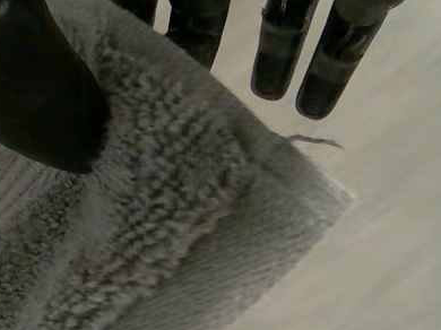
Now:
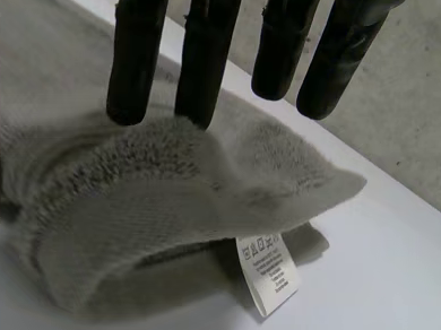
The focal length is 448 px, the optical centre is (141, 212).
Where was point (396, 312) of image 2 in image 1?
out of view
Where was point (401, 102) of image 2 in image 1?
out of view
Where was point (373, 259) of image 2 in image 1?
out of view
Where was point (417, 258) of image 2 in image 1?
out of view
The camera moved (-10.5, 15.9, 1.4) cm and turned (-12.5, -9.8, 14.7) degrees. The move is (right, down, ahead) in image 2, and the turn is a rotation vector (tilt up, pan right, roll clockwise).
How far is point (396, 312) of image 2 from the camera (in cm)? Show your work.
Same point in image 1: out of view, so can't triangulate
Depth ≈ 37.6 cm
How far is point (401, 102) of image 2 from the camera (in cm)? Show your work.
Same point in image 1: out of view, so can't triangulate
Depth ≈ 54.2 cm
